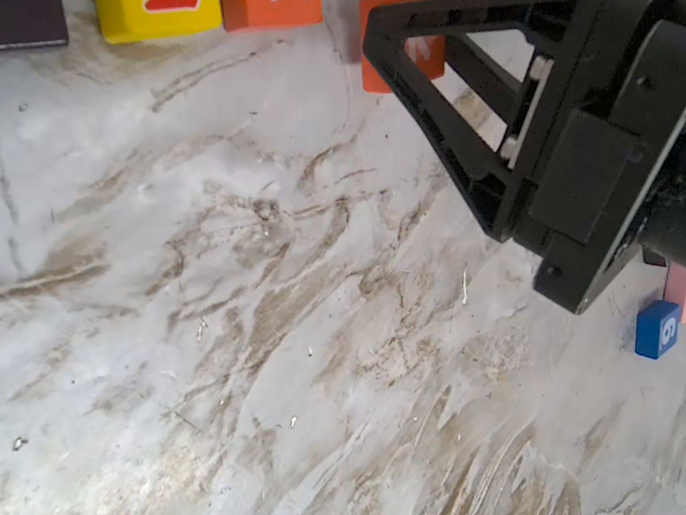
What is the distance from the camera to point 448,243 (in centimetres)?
27.8

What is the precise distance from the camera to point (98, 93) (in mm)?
162

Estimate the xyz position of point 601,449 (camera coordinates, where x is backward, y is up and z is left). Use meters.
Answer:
(-0.430, -0.126, -0.177)

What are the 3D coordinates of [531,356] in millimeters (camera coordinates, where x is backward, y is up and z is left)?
(-344, -53, -103)

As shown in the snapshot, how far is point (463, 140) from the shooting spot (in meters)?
0.181

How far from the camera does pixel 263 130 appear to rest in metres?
0.201

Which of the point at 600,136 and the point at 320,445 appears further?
the point at 320,445

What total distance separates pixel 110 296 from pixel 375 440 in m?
0.142

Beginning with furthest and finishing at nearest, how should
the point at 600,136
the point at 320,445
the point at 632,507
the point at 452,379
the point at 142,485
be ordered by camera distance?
the point at 632,507 → the point at 452,379 → the point at 320,445 → the point at 142,485 → the point at 600,136

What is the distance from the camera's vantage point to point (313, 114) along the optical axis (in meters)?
0.214

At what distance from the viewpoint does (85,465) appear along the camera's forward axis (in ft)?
0.580

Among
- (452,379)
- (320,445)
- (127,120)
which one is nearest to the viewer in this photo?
(127,120)

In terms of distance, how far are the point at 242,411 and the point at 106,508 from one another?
55mm

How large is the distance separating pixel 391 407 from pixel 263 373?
0.077 metres

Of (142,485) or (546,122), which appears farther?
(142,485)

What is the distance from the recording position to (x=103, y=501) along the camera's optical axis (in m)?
0.183

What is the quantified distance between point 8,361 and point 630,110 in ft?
0.537

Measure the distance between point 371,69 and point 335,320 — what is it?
0.091 m

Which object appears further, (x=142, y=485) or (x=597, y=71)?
(x=142, y=485)

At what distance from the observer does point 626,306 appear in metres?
0.414

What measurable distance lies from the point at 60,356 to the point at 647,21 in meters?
0.169

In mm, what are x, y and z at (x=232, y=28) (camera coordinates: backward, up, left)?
(-180, 65, 35)

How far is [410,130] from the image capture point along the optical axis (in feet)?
0.816
